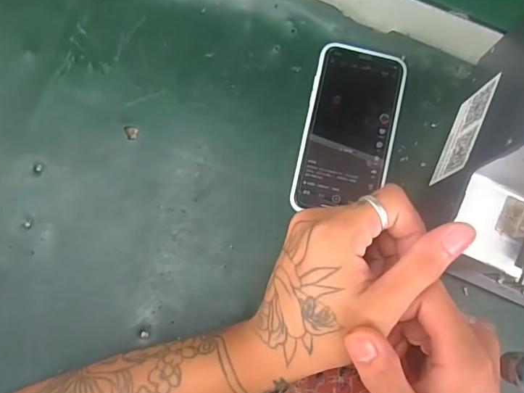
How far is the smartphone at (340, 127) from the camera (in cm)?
37.5
